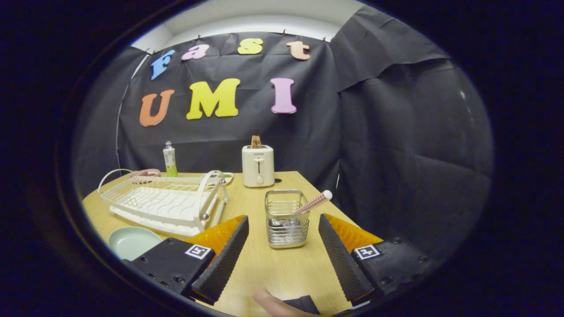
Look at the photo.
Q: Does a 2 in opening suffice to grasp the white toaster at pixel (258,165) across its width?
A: no
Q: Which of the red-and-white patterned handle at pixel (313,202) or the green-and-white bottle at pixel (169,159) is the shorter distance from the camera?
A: red-and-white patterned handle
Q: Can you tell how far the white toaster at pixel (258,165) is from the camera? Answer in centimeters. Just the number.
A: 52.4
